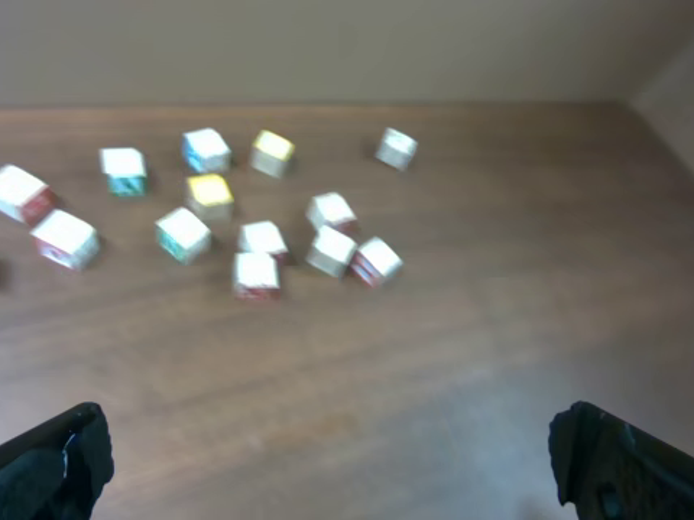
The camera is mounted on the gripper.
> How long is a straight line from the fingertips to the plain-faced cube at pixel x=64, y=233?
roughly 14.0 inches
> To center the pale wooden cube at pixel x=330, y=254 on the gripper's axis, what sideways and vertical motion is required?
left: 0.3 inches / down: 4.6 inches
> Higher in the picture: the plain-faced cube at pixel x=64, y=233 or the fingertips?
the plain-faced cube at pixel x=64, y=233
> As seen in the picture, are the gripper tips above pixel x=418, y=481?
yes
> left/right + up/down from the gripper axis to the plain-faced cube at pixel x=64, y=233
left: 8.6 inches / down: 2.8 inches
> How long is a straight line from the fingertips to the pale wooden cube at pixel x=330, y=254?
roughly 13.7 inches
